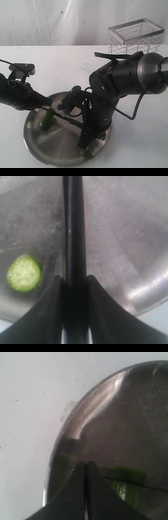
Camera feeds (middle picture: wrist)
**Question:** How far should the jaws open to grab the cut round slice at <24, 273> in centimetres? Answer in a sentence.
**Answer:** I'd say 2.7 centimeters.

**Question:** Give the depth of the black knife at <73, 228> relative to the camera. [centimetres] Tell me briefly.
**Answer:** 10.9 centimeters from the camera.

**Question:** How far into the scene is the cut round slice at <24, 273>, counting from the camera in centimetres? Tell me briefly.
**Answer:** Looks like 12.8 centimeters.

